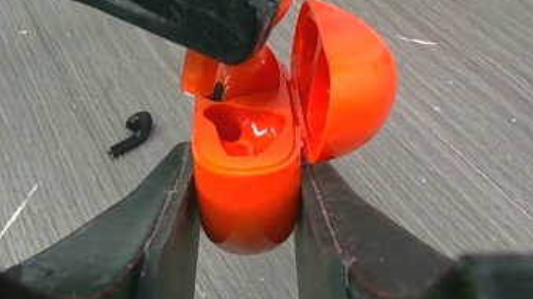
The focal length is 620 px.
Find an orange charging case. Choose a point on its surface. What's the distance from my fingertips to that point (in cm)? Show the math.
Where the fingertips would meet: at (246, 158), depth ~ 14.9 cm
Orange charging case: at (272, 117), depth ~ 12.1 cm
Forward = object depth - fingertip depth = 12.1 - 14.9 = -2.8 cm
Right of the fingertips ~ 0.5 cm
Down from the fingertips ~ -1.1 cm
Straight-line distance = sqrt(forward**2 + right**2 + down**2) = sqrt((-2.8)**2 + 0.5**2 + (-1.1)**2) = 3.0 cm
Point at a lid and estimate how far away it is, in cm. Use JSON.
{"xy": [343, 62], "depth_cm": 10.8}
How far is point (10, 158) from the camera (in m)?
0.34
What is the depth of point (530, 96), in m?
0.36
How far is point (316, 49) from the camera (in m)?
0.12
